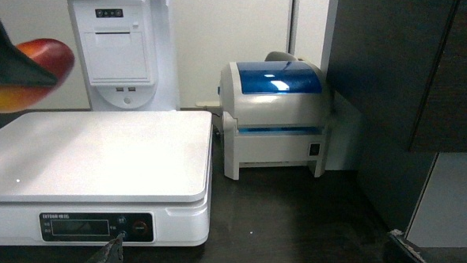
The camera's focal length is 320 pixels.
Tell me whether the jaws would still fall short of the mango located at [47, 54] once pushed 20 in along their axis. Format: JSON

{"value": false}

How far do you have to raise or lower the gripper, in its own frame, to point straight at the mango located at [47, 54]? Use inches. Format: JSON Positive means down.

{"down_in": -0.5}

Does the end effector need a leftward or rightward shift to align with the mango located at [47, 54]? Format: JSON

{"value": "left"}

